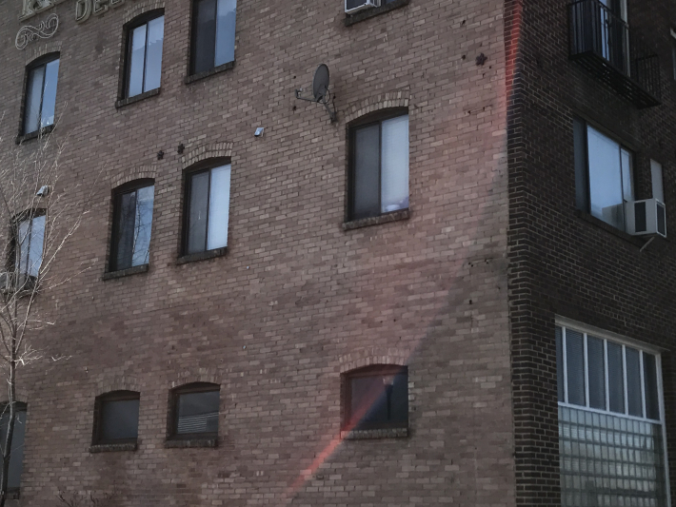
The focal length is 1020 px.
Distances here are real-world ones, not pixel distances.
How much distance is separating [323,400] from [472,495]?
2.68 m

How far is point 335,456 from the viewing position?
1323 centimetres

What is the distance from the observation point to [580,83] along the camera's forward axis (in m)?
14.1

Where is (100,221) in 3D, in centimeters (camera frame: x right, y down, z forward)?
(-406, -56, 1778)

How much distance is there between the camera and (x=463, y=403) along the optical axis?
39.6ft

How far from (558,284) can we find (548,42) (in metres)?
3.35

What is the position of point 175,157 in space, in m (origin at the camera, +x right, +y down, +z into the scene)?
(-2.64, -1.58, 16.84)

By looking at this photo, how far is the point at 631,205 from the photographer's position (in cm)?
1456

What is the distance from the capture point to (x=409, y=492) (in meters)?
12.3

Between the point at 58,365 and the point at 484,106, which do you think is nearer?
the point at 484,106

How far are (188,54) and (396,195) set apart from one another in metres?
5.55

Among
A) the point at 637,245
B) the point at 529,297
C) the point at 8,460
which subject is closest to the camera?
the point at 529,297

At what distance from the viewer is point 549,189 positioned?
1289 cm

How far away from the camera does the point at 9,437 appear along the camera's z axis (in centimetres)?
1746

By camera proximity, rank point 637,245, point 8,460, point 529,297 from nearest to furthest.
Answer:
1. point 529,297
2. point 637,245
3. point 8,460

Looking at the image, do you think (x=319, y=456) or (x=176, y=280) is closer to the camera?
(x=319, y=456)

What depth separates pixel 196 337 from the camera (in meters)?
15.6

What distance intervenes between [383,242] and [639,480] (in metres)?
4.86

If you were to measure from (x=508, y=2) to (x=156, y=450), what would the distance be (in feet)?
27.4

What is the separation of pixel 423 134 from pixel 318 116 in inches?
79.6

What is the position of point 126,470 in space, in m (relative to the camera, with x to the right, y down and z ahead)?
(-3.24, 3.33, 15.99)

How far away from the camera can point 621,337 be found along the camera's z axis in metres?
14.0
